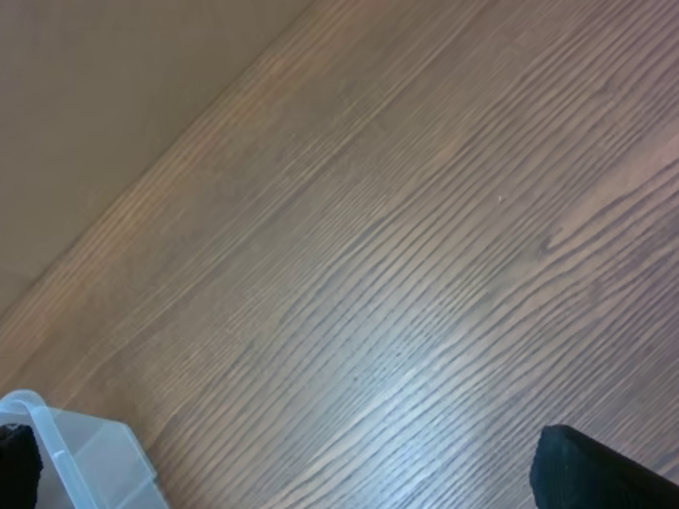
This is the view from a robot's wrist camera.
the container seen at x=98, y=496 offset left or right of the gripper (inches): 5 left
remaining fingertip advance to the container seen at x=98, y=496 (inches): 8
